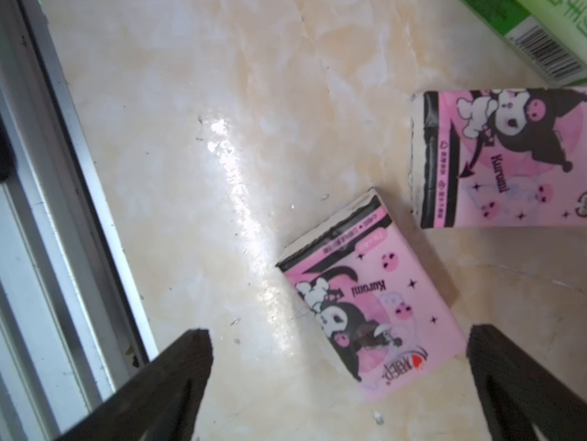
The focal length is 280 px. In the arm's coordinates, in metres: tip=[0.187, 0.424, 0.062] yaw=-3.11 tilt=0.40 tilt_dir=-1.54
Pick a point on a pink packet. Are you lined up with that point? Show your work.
Pink packet: pixel (352, 267)
Spot straight below the gripper: (335, 311)
Offset right in the image ≈ 0.007 m
Offset up in the image ≈ 0.018 m
Image right, in the arm's axes = (cos(yaw), sin(yaw)) = (cos(-3.11), sin(-3.11)) = (-1.000, -0.032)
Image up, in the arm's axes = (-sin(yaw), cos(yaw)) = (0.032, -1.000)
Move = offset right * image right + offset up * image up = 0.007 * (-1.000, -0.032) + 0.018 * (0.032, -1.000) = (-0.006, -0.018) m
Target = tip + move = (0.187, 0.424) + (-0.006, -0.018) = (0.181, 0.406) m
Distance to move = sqrt((-0.006)^2 + (-0.018)^2) = 0.019 m
Lined up (within 0.02 m)? 0.019 < 0.02, so yes
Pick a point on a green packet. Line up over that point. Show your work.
Green packet: pixel (575, 1)
Spot straight below the gripper: (335, 311)
Offset right in the image ≈ 0.088 m
Offset up in the image ≈ 0.116 m
Image right, in the arm's axes = (cos(yaw), sin(yaw)) = (cos(-3.11), sin(-3.11)) = (-1.000, -0.032)
Image up, in the arm's axes = (-sin(yaw), cos(yaw)) = (0.032, -1.000)
Move = offset right * image right + offset up * image up = 0.088 * (-1.000, -0.032) + 0.116 * (0.032, -1.000) = (-0.084, -0.119) m
Target = tip + move = (0.187, 0.424) + (-0.084, -0.119) = (0.103, 0.305) m
Distance to move = sqrt((-0.084)^2 + (-0.119)^2) = 0.146 m
Already lined up (within 0.02 m)? 0.146 >= 0.02, so no
